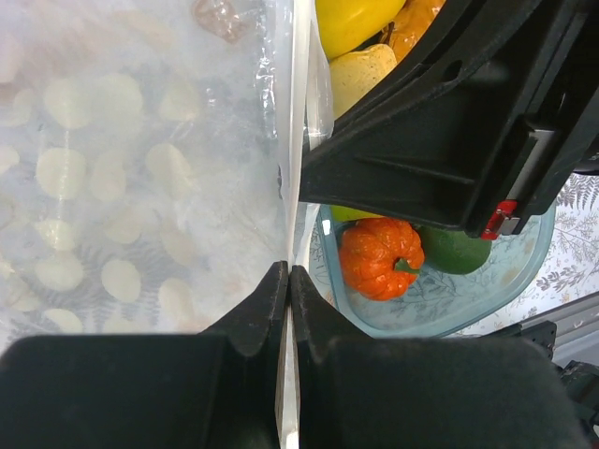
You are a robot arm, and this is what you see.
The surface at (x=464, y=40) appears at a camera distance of 0.124 metres.
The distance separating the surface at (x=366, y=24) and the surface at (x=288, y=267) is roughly 0.216 metres.
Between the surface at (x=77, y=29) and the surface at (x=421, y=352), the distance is 0.301 metres.
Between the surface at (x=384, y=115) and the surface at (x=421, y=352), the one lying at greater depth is the surface at (x=384, y=115).
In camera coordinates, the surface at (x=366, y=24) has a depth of 0.266 metres.
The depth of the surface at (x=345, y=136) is 0.145 metres.
